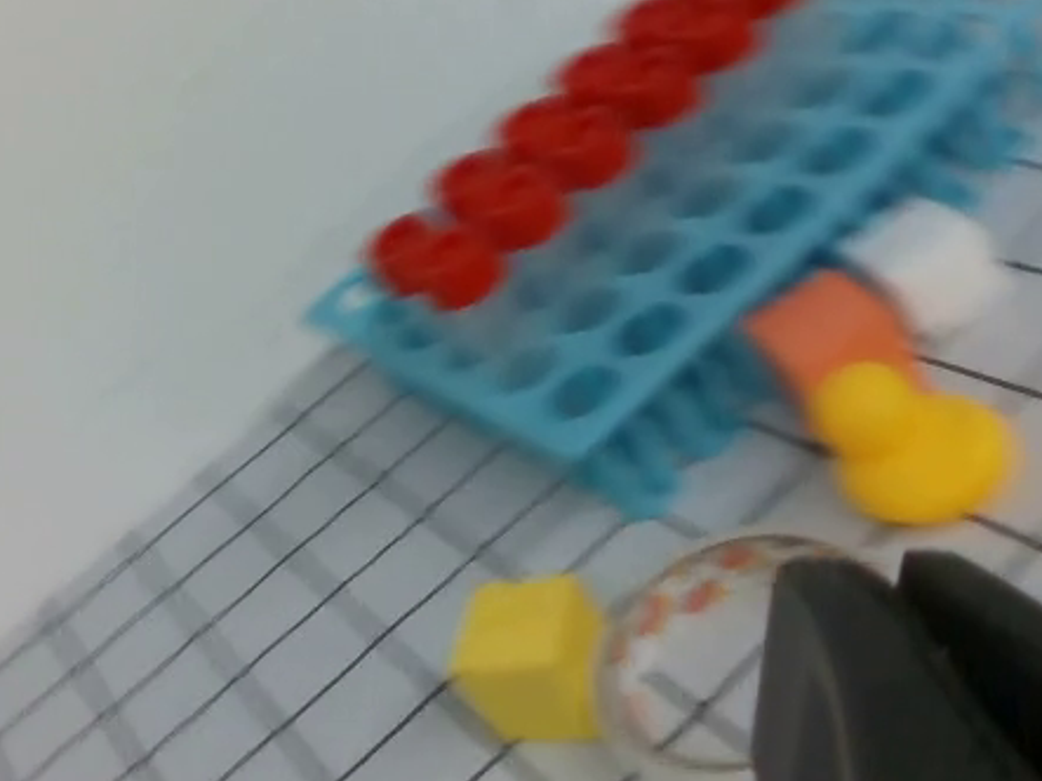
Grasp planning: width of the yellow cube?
~41 mm
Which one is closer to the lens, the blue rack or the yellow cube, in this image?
the yellow cube
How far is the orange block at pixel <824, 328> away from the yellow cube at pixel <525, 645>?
~137 mm
